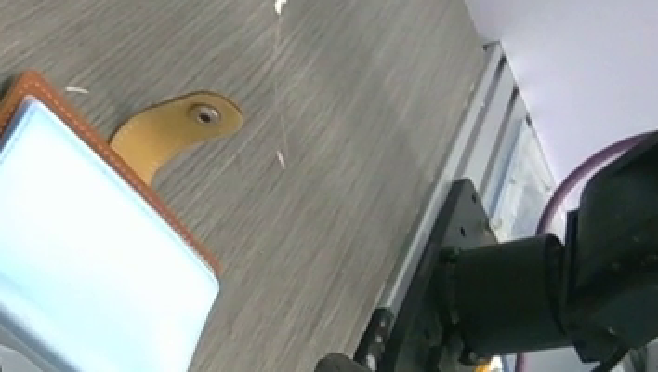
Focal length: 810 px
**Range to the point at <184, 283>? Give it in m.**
0.264 m

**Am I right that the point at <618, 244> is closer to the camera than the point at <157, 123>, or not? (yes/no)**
no

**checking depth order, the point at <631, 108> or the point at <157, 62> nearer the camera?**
the point at <157, 62>

